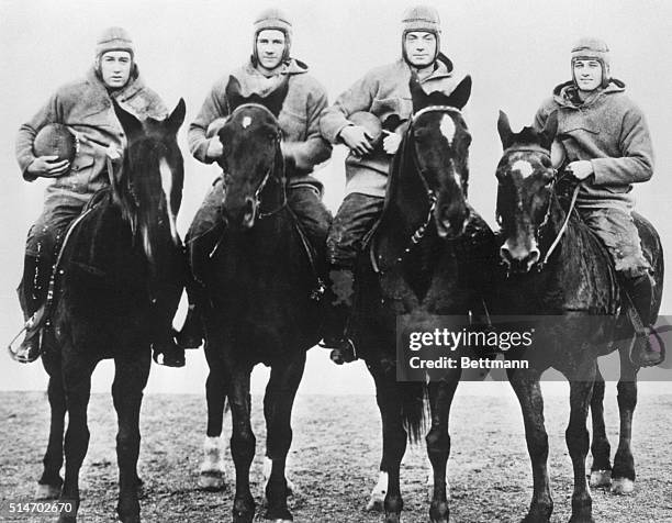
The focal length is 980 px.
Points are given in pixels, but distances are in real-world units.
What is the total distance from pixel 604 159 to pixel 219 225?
2.87m

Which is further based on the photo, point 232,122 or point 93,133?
point 93,133

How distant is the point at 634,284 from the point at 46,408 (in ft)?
26.7

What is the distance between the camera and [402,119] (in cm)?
743

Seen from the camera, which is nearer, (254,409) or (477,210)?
(477,210)

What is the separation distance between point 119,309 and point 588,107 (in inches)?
152

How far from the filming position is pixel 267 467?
7.32 meters

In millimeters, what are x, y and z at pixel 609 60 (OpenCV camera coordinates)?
(2131, -1559, 7656)

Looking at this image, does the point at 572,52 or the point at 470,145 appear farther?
the point at 572,52

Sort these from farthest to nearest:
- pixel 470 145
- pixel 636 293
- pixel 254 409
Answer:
pixel 254 409
pixel 636 293
pixel 470 145

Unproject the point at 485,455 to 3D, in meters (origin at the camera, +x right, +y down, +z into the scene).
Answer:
(1.47, 1.90, 9.62)

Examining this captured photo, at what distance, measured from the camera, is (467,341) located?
22.0ft

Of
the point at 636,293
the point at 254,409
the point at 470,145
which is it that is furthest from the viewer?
the point at 254,409

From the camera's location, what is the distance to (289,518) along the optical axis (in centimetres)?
692

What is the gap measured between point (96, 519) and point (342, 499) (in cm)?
195

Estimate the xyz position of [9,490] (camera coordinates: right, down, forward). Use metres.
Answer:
(-2.69, 1.89, 8.12)

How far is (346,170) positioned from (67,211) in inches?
84.1

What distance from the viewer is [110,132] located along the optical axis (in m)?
7.62

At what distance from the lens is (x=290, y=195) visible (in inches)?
291

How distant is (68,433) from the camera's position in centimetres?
670

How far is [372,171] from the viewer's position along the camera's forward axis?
7379 mm

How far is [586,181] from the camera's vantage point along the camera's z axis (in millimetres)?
7281

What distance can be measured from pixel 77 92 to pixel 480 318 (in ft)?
11.6
